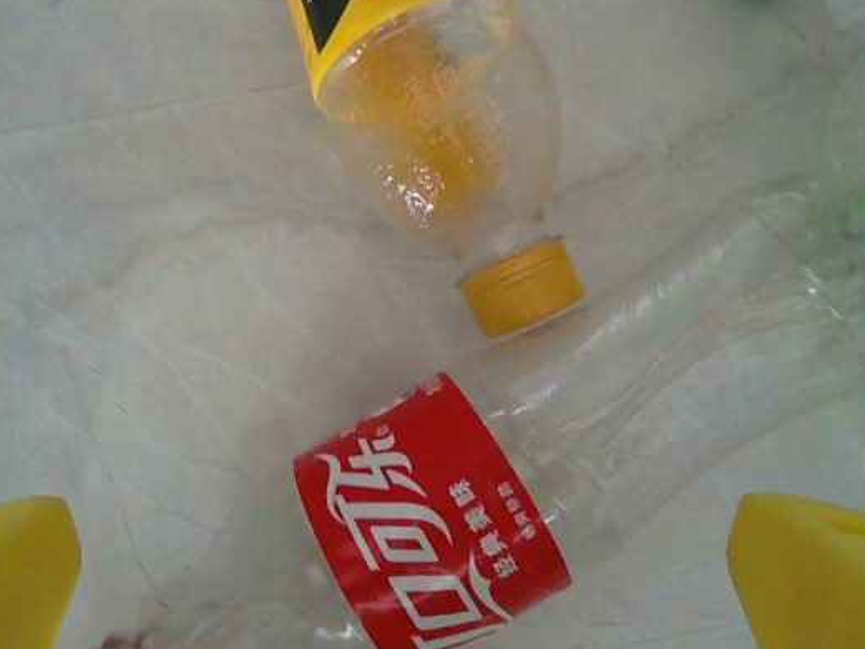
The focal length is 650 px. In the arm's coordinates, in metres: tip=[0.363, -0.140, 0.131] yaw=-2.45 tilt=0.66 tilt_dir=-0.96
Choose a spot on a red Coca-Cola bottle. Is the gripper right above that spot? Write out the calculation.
Red Coca-Cola bottle: pixel (440, 531)
Spot straight below the gripper: (385, 490)
Error right in the image ≈ 0.012 m
Error up in the image ≈ -0.009 m
Image right, in the arm's axes = (cos(yaw), sin(yaw)) = (cos(-2.45), sin(-2.45)) = (-0.770, -0.638)
Image up, in the arm's axes = (-sin(yaw), cos(yaw)) = (0.638, -0.770)
Move = error right * image right + error up * image up = 0.012 * (-0.770, -0.638) + (-0.009) * (0.638, -0.770) = (-0.015, -0.001) m
Target = tip + move = (0.363, -0.140) + (-0.015, -0.001) = (0.348, -0.141) m
Distance to move = sqrt((-0.015)^2 + (-0.001)^2) = 0.015 m
Lined up (within 0.02 m)? 0.015 < 0.02, so yes
